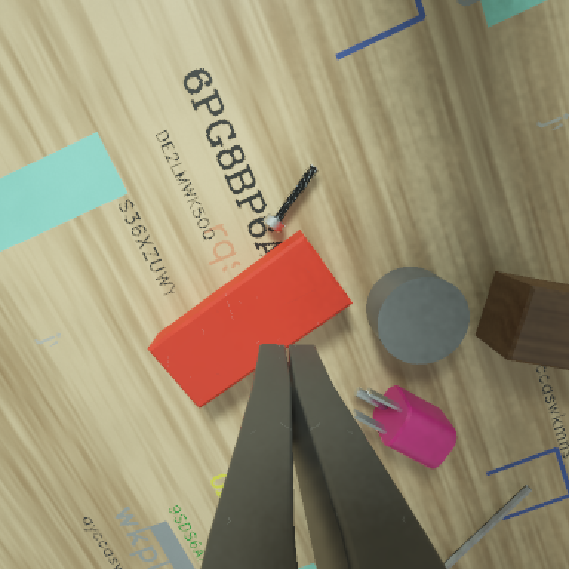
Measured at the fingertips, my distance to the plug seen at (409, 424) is 0.079 meters.
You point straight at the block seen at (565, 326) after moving 0.117 meters to the right and 0.003 meters up.
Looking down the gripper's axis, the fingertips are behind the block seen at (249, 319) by 0.046 meters.
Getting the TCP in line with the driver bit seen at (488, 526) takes 0.116 meters to the right and 0.124 meters down.
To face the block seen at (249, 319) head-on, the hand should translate 0.013 meters to the left and 0.003 meters up.
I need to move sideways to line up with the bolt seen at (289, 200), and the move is 0.005 meters to the right.
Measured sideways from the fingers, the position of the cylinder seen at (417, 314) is 0.059 meters to the right.
